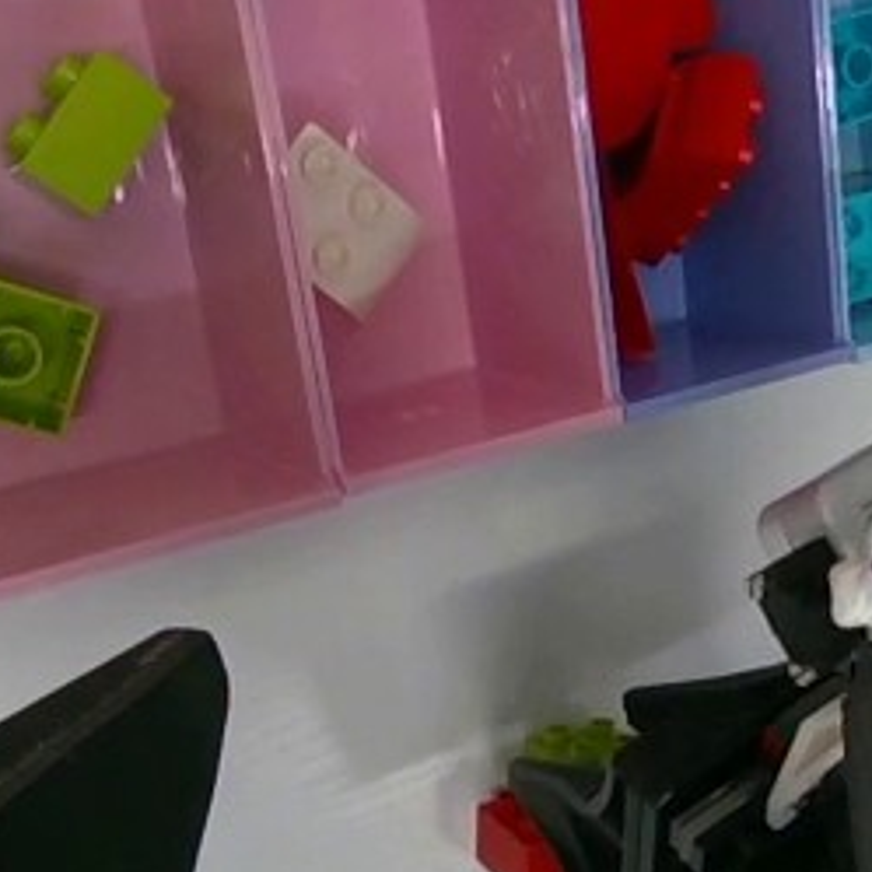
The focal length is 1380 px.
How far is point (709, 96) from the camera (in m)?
0.356
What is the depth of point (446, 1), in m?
0.355
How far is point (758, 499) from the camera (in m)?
0.463
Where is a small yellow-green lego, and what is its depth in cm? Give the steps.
Location: (106, 113)
Endpoints: (46, 188), (128, 65)
Size in pixels = √((128 - 46)² + (188 - 65)²) = 148 px
Physical size ≈ 3.2 cm
Depth = focal length · physical size / size in pixels = 1380 · 3.2 / 148 = 29.8 cm
